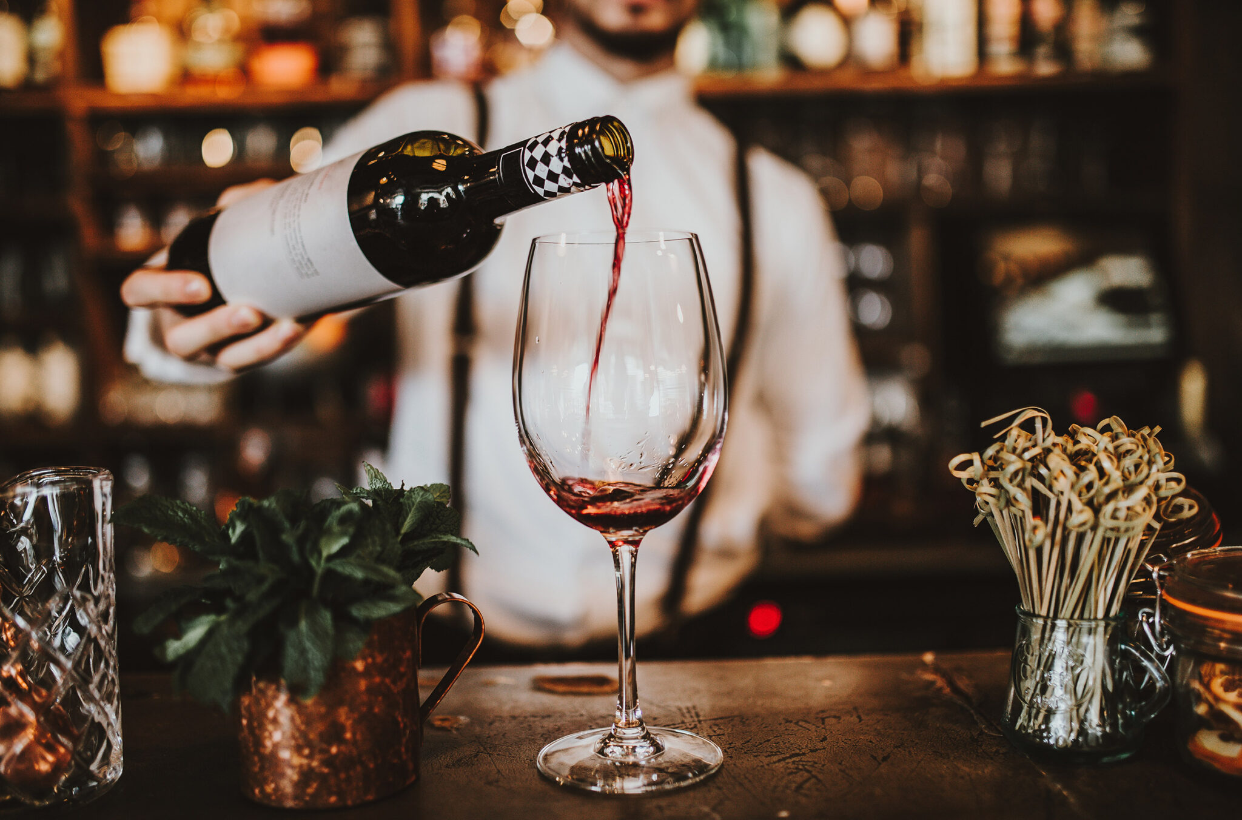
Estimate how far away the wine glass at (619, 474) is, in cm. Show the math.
Endpoints: (619, 237), (637, 793)
Physical size ≈ 33.7 cm
Apparent size = sqrt((637 - 619)^2 + (793 - 237)^2) = 556 px
Focal length ≈ 1040 px
Depth = focal length * physical size / apparent size = 1040 * 33.7 / 556 = 63.0 cm
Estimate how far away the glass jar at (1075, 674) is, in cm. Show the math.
Endpoints: (1008, 687), (1170, 687)
Physical size ≈ 9.6 cm
Apparent size = 1170 - 1008 = 162 px
Depth = focal length * physical size / apparent size = 1040 * 9.6 / 162 = 61.6 cm
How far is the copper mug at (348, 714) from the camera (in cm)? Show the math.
Endpoints: (239, 747), (482, 635)
Physical size ≈ 14.7 cm
Apparent size = sqrt((482 - 239)^2 + (747 - 635)^2) = 268 px
Depth = focal length * physical size / apparent size = 1040 * 14.7 / 268 = 57.0 cm
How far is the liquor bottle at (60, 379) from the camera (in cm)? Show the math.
Endpoints: (55, 335), (55, 425)
Physical size ≈ 22.3 cm
Apparent size = 425 - 335 = 90 px
Depth = focal length * physical size / apparent size = 1040 * 22.3 / 90 = 257.7 cm
